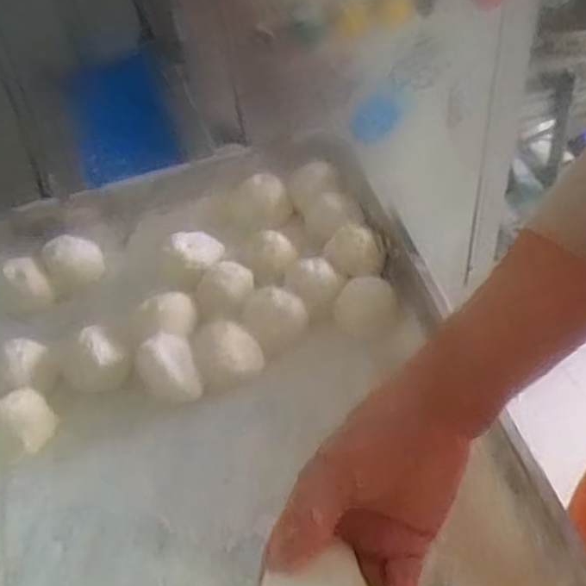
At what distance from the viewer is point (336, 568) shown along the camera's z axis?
33.2 centimetres

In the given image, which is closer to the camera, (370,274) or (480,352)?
(480,352)

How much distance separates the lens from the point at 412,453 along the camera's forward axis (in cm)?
34.5

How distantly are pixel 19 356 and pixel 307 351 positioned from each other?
0.21 m

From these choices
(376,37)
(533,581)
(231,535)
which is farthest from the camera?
(376,37)

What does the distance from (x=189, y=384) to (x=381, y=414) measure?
0.20 metres

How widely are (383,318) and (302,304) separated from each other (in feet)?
0.21

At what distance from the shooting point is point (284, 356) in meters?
0.51

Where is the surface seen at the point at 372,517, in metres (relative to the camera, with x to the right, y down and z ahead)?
(0.042, 0.119, 0.365)

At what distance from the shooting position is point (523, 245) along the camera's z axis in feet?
1.19

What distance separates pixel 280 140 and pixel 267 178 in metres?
0.37

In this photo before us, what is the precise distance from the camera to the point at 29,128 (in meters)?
1.66

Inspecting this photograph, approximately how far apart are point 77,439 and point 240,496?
0.12 meters

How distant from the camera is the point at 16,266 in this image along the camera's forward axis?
0.56 metres

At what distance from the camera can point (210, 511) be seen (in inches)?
18.24

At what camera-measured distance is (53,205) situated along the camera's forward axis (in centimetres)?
60.0

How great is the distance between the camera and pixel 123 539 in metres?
0.46

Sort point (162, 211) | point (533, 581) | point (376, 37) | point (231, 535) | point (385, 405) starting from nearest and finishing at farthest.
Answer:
point (385, 405), point (533, 581), point (231, 535), point (162, 211), point (376, 37)

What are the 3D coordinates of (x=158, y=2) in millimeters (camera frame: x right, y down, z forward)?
(-217, -470, 1126)

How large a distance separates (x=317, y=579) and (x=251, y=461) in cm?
15.7

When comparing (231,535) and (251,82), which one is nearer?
(231,535)

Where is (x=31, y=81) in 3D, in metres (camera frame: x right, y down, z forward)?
(-0.556, -0.452, 1.511)

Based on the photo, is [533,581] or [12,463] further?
[12,463]
